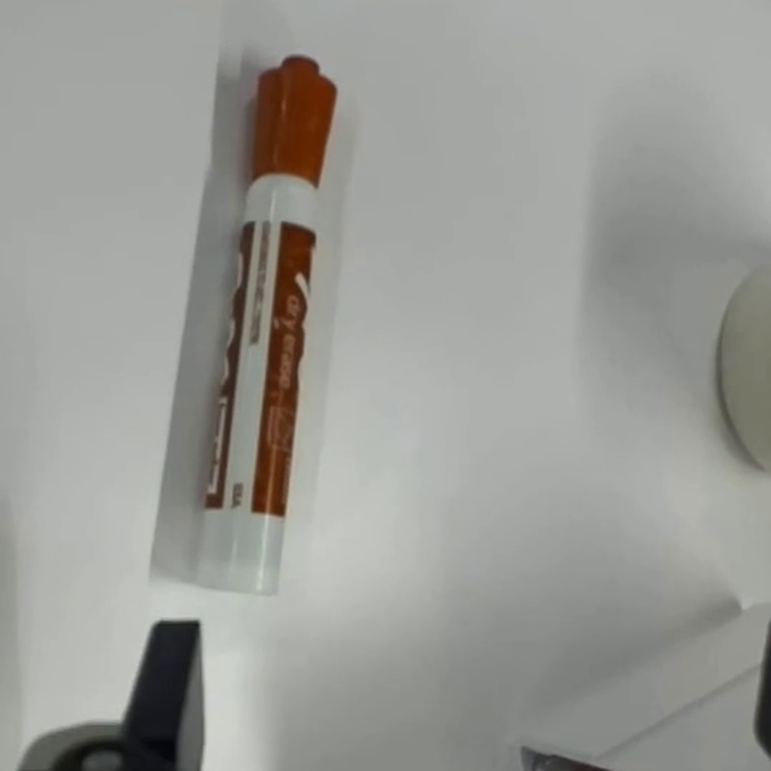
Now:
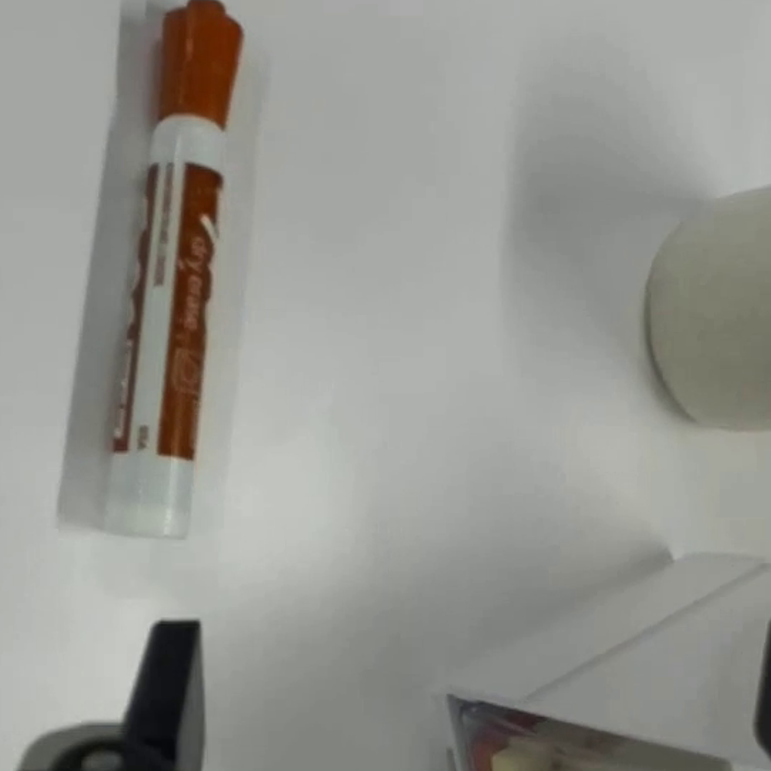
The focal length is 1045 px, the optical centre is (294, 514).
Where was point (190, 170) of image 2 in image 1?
[285, 229]
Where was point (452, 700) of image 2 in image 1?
[526, 752]
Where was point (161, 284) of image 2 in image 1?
[256, 342]
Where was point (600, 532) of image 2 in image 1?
[670, 582]
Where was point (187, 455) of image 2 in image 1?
[279, 511]
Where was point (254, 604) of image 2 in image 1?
[336, 657]
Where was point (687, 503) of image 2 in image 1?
[755, 553]
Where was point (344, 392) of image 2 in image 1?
[425, 444]
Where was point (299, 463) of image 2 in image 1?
[381, 516]
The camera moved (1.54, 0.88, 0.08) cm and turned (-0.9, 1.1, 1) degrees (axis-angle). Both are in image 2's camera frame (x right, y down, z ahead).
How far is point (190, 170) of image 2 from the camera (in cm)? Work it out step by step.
Match in image 1: (285, 229)
Lens distortion: small
With the camera's turn undone = (285, 229) rotated by (0.9, -1.1, -1) degrees = (260, 212)
Disparity in x = 260 - 190 = 70 px
Pixels from centre = 260 - 294 = -34 px
Depth = (focal length * move right - pixels from centre * move ahead) / disparity = (1045 * 1.54 - (-34) * 0.08) / 70 = (1609.3 - (-2.72)) / 70 = 1612.02 / 70 = 23.0 cm
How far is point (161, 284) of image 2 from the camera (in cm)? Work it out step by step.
Match in image 1: (256, 342)
Lens distortion: small
With the camera's turn undone = (256, 342) rotated by (0.9, -1.1, -1) degrees = (233, 326)
Disparity in x = 233 - 161 = 72 px
Pixels from centre = 233 - 294 = -61 px
Depth = (focal length * move right - pixels from centre * move ahead) / disparity = (1045 * 1.54 - (-61) * 0.08) / 72 = (1609.3 - (-4.88)) / 72 = 1614.18 / 72 = 22.4 cm
